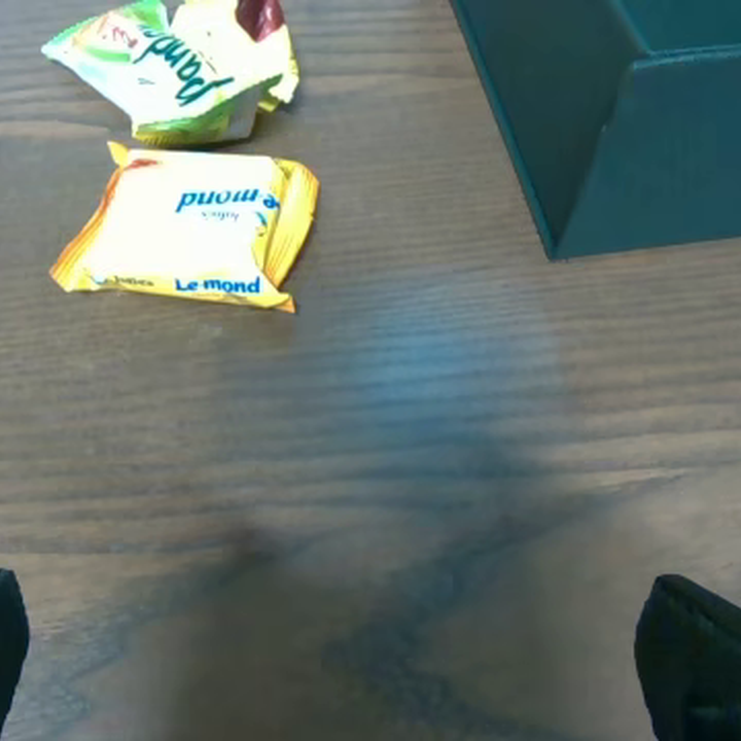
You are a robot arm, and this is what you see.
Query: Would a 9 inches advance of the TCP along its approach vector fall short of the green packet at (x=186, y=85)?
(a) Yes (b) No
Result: (b)
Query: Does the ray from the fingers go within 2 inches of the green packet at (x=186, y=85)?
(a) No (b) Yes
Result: (a)
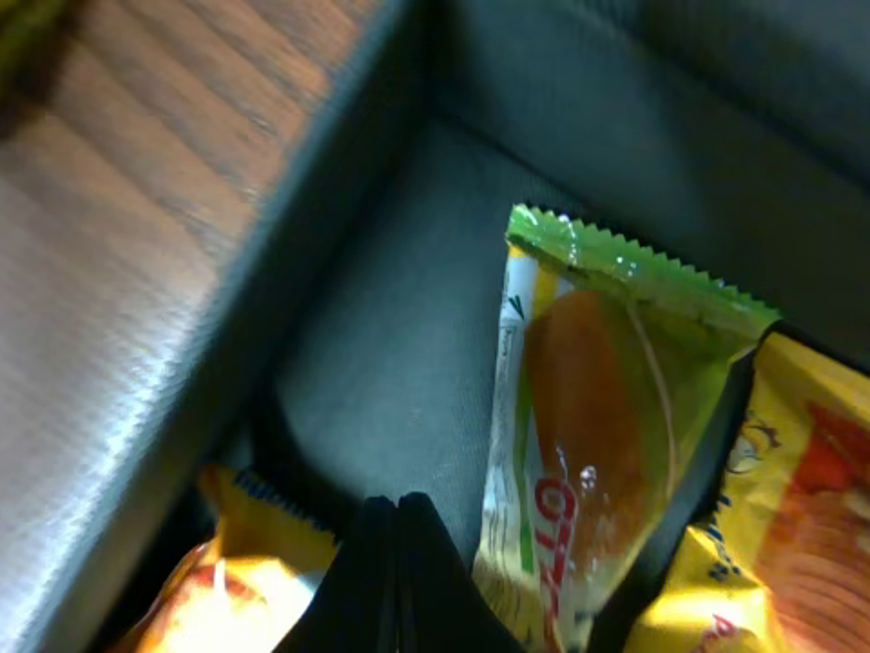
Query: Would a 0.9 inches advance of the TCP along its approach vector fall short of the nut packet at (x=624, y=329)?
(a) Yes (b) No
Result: (a)
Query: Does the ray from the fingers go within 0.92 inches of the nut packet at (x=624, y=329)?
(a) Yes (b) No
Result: (b)
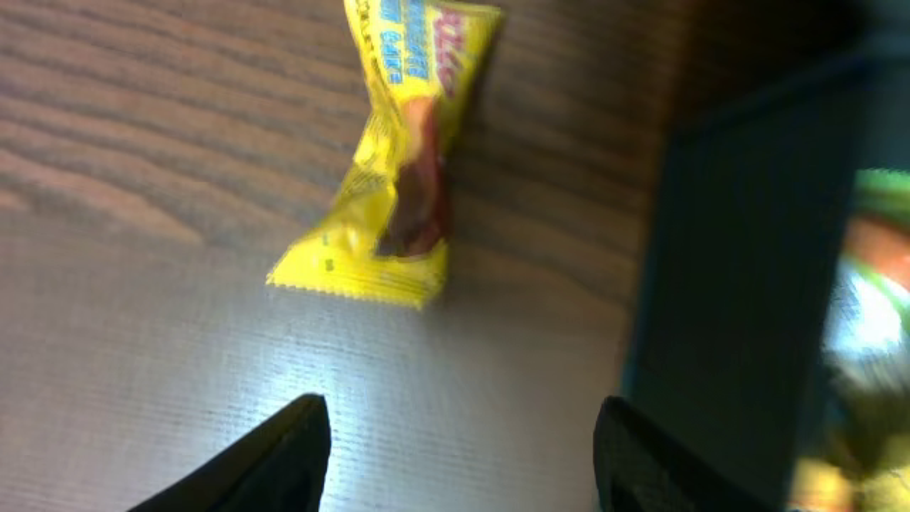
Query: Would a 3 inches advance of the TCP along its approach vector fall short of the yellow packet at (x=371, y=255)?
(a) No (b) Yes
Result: (a)
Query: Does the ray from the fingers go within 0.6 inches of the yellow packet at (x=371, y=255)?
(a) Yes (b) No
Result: (b)
